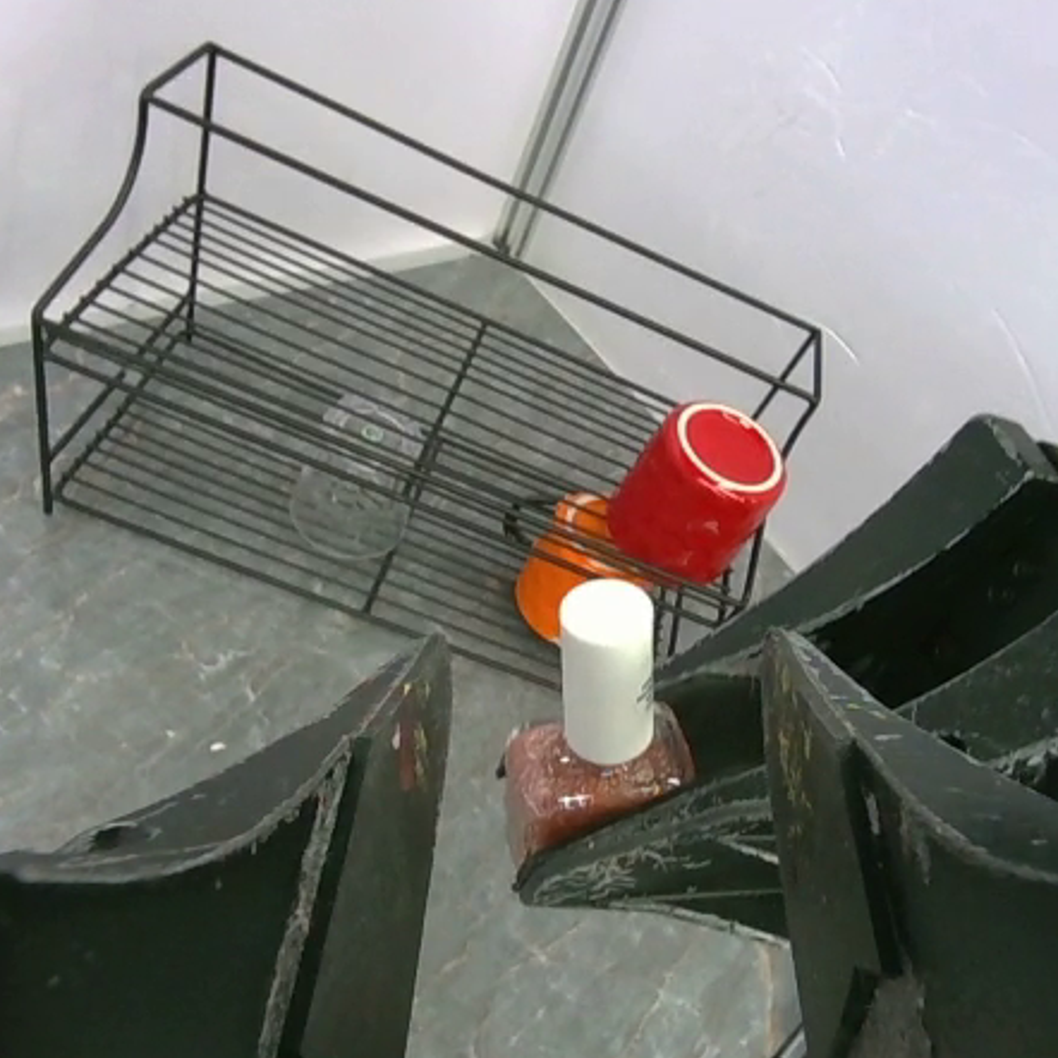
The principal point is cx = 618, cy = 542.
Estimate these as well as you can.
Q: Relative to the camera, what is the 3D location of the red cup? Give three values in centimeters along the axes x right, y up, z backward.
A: (4.4, 2.9, -53.7)
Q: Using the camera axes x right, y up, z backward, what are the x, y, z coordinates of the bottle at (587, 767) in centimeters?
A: (-0.6, -4.1, -17.1)
